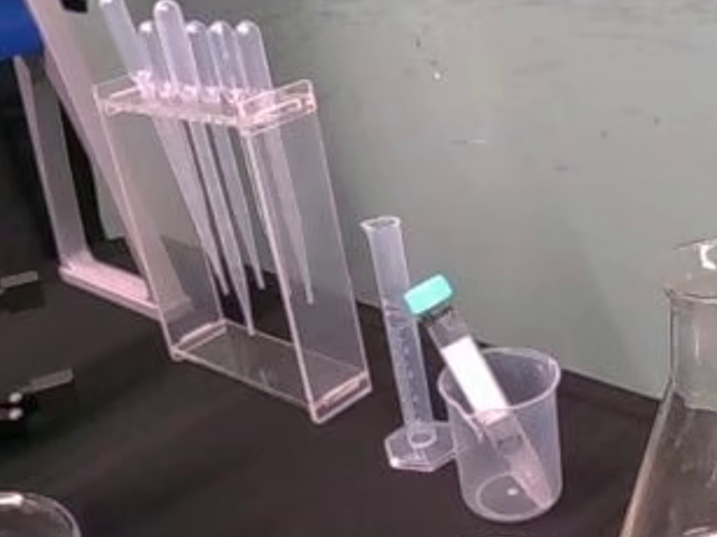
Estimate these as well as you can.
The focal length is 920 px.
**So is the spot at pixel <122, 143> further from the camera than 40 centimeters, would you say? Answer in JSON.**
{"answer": true}

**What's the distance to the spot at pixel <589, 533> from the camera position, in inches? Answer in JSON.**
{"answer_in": 16.2}

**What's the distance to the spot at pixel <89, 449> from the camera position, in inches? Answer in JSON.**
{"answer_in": 22.1}

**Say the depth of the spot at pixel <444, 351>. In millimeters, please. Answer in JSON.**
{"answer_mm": 425}

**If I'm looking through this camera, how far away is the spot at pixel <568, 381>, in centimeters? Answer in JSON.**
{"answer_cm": 52.8}

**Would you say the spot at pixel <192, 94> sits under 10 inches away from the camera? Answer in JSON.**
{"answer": false}

